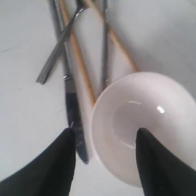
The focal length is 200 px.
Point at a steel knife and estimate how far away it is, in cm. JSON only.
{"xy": [73, 114], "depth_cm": 22.4}
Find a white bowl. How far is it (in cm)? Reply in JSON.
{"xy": [149, 123], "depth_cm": 23.0}
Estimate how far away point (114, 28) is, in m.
0.246
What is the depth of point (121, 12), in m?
0.251
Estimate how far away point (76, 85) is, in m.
0.229
